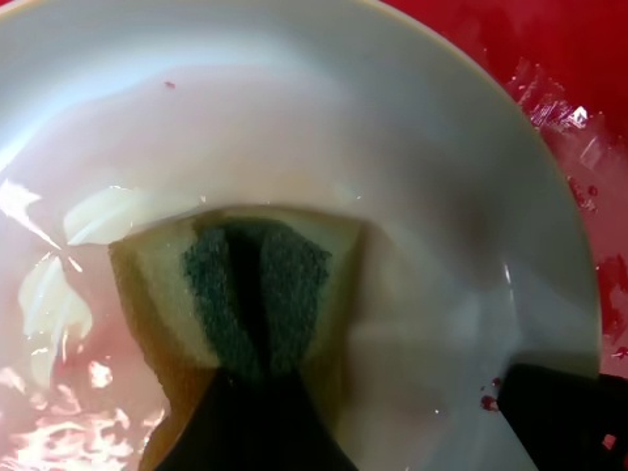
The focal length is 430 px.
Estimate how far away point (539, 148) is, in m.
0.103
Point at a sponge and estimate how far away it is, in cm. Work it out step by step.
Position in the image: (234, 275)
Edges: (140, 346), (347, 315)
Size in pixels = √((347 - 140)² + (346 - 315)²) = 209 px
Physical size ≈ 5.4 cm
Depth = focal length · physical size / size in pixels = 430 · 5.4 / 209 = 11.1 cm
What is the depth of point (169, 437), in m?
0.111
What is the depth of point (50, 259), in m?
0.105
